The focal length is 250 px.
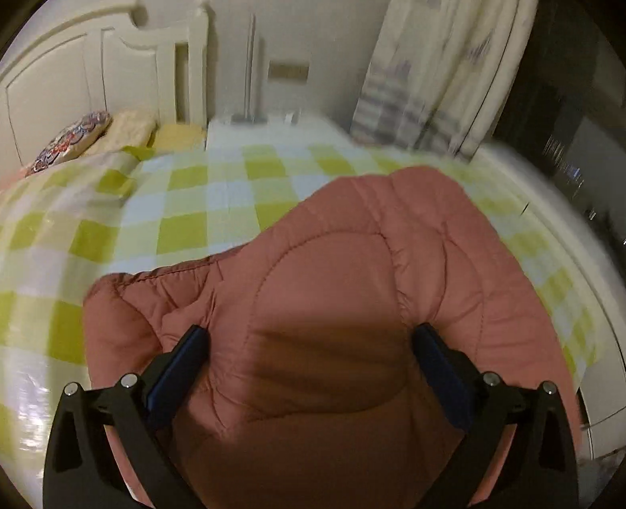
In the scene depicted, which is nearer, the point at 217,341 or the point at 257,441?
the point at 257,441

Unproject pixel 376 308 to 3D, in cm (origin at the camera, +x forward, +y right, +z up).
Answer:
(12.0, 3.2, -2.7)

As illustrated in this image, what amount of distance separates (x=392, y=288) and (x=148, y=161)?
0.401 m

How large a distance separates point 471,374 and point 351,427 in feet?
0.174

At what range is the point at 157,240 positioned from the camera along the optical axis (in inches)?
8.48

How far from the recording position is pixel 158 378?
0.221 feet

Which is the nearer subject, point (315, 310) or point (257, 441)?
point (257, 441)

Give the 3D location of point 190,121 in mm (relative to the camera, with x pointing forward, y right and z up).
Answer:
(848, -523, 575)

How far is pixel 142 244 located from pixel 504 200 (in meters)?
0.665

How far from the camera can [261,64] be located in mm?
815

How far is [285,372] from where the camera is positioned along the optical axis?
97 millimetres

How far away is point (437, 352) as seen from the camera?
0.288ft

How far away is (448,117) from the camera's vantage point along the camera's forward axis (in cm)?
56.2

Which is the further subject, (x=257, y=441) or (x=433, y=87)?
(x=433, y=87)

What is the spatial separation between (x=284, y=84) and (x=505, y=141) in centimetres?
103.6

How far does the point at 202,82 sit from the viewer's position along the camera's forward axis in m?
0.746

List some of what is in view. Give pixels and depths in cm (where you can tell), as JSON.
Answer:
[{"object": "big quilted pink puffer jacket", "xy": [351, 276], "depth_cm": 13.4}, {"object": "white headboard", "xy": [71, 88]}]

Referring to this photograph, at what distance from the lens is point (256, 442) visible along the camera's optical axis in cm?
7.7
